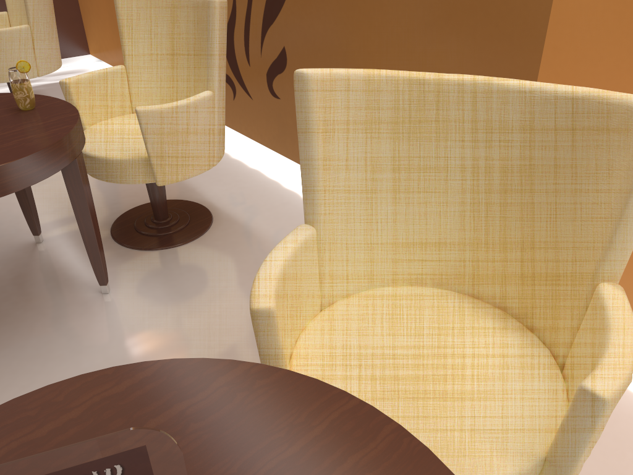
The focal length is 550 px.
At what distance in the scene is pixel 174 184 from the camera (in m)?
3.01

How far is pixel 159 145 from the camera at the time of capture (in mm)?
2094

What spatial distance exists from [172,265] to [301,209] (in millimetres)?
722

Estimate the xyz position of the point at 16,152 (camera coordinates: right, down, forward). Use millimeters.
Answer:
(-904, -257, 1655)

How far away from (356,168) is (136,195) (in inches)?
76.3

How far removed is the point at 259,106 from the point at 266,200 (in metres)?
0.61

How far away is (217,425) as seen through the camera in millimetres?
780

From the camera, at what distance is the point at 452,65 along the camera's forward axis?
1963mm

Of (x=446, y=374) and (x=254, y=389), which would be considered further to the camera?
(x=446, y=374)

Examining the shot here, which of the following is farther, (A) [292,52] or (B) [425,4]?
(A) [292,52]

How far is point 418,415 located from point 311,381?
0.32m

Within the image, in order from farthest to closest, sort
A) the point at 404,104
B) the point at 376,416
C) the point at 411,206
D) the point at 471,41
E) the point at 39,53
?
the point at 39,53, the point at 471,41, the point at 411,206, the point at 404,104, the point at 376,416

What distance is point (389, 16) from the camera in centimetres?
212

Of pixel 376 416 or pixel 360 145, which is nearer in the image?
pixel 376 416

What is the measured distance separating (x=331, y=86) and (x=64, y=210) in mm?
2075

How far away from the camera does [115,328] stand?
6.53 ft

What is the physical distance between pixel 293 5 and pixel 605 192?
6.30 feet

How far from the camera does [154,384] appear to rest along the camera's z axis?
0.85m

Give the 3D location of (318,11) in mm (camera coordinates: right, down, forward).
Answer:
(7, -1004, 2436)

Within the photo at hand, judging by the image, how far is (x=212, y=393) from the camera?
83cm

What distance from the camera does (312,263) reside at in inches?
50.1

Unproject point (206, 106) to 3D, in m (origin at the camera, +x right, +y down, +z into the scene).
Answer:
(-0.43, -0.52, 2.16)

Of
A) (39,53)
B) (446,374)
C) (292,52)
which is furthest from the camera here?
(39,53)
